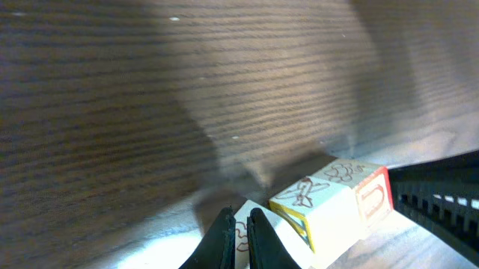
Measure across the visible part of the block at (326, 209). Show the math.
Physical size ≈ 3.3 cm
Edge pixels: (298, 232), (352, 190)
Size in the image = √((352 - 298)² + (232 - 190)²) = 68 px
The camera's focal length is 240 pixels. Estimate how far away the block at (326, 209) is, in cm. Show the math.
Distance = focal length · physical size / size in the image = 240 · 3.3 / 68 = 11.6 cm
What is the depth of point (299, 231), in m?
0.113
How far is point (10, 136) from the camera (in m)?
0.078
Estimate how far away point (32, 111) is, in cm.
8.0
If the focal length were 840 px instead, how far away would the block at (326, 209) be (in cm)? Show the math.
Distance = focal length · physical size / size in the image = 840 · 3.3 / 68 = 40.8 cm
